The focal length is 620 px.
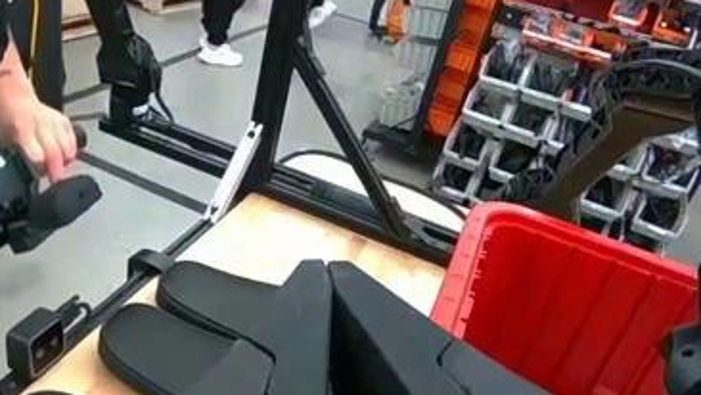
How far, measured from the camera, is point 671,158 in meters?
2.234

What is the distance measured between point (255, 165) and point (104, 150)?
1.708 meters

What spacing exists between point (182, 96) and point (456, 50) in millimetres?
1273

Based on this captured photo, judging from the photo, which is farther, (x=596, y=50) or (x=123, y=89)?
(x=596, y=50)

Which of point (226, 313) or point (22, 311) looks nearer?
point (226, 313)

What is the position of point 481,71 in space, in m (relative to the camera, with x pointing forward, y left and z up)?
(2.255, -0.452, 0.445)

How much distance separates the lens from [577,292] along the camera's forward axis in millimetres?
588

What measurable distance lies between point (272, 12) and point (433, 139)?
80.06 inches

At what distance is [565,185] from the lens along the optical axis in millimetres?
687

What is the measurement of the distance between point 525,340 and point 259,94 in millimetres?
439

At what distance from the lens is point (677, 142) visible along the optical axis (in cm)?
216.3

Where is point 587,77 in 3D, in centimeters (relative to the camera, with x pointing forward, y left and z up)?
(222.8, -79.6, 41.2)

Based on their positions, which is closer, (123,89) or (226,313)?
(226,313)

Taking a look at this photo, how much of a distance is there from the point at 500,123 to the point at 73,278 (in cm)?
152.4

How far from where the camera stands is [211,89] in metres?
3.029

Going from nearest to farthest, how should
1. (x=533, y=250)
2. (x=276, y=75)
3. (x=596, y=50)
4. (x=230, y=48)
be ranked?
1. (x=533, y=250)
2. (x=276, y=75)
3. (x=596, y=50)
4. (x=230, y=48)

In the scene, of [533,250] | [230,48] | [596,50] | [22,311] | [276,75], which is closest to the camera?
[533,250]

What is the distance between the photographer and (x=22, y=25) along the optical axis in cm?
227.5

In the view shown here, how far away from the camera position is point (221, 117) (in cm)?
276.6

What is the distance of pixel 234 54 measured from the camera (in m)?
3.411

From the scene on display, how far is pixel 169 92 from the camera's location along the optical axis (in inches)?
113.93

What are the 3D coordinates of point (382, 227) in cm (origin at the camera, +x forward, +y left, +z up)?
(85.2, -3.9, -3.9)

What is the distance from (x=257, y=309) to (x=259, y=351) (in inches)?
23.42
